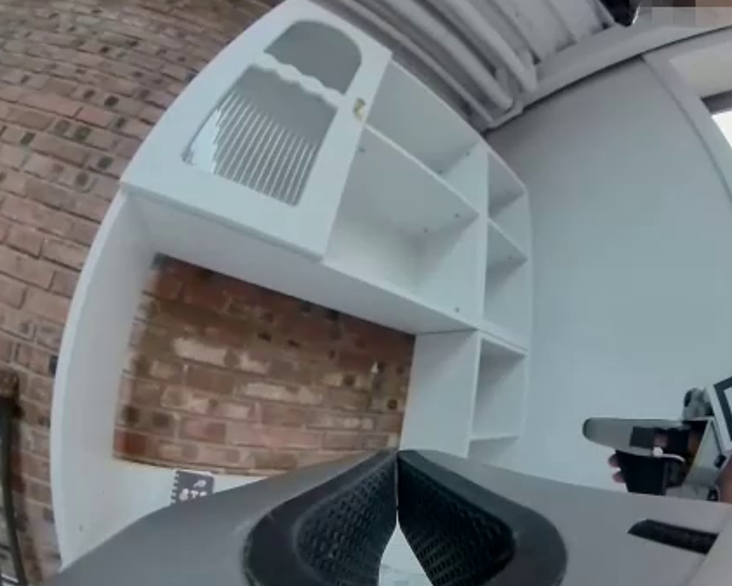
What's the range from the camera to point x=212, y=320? 22.7in.
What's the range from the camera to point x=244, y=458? 21.3in.
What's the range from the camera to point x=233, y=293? 24.1in.
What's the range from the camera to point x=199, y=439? 19.7in.
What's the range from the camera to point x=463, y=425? 20.8in.
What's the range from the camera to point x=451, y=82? 44.7in.
